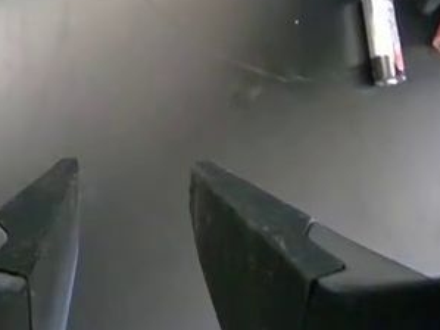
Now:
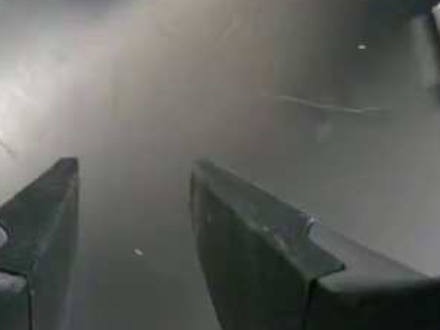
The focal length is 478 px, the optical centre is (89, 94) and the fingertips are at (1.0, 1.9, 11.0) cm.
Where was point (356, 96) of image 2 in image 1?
[287, 66]
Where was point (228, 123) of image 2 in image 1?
[172, 76]
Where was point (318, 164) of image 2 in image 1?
[247, 125]
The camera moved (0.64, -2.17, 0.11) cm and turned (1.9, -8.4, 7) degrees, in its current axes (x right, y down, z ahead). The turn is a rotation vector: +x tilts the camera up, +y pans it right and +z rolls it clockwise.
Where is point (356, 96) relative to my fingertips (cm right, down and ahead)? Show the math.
In image 1: (287, 66)
Lens distortion: small
Without the rotation = (287, 66) rotated by (-1.9, 8.4, -7) degrees = (370, 50)
Parallax in y = 50 − 96 = -46 px
Pixels from centre = 50 − 94 = -44 px
Depth = (focal length × move down − pixels from centre × move ahead) / parallax = (478 × (-2.17) − (-44) × 0.11) / (-46) = (-1037.26 − (-4.84)) / (-46) = -1032.42 / (-46) = 22.4 cm
Right of the camera ≈ 12.7 cm
Down from the camera ≈ 0.1 cm
From the fingertips = (right, down, depth) − fingertips = (12.7, 0.1, 22.4) − (1.0, 1.9, 11.0) = (11.7, -1.8, 11.4) cm
Between the fingers? no
